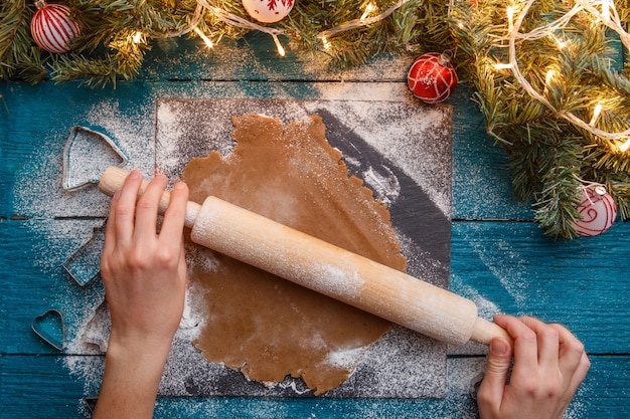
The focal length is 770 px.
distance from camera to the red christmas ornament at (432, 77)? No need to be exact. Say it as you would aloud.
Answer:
seven hundred sixty-nine millimetres
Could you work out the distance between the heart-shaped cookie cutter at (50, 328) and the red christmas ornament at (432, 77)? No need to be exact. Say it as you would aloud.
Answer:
four hundred sixty-five millimetres
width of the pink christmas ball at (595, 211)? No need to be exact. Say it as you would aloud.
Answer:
fifty-one millimetres
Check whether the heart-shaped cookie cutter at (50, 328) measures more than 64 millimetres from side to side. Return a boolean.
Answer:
false
